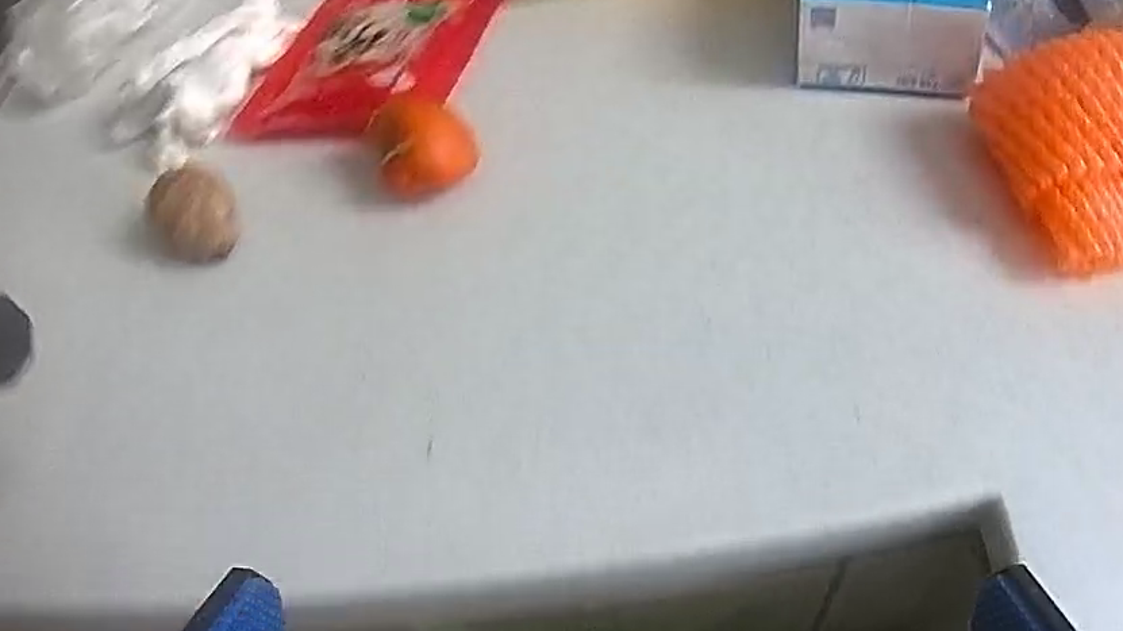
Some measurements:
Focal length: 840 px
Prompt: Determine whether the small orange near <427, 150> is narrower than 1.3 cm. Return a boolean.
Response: False

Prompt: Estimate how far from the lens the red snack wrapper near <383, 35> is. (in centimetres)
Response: Around 31.2 cm.

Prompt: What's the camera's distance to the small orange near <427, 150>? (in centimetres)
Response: Around 24.7 cm.

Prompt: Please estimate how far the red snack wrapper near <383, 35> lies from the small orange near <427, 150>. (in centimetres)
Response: Around 10.0 cm.

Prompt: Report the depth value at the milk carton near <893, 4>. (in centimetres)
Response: Around 24.0 cm.

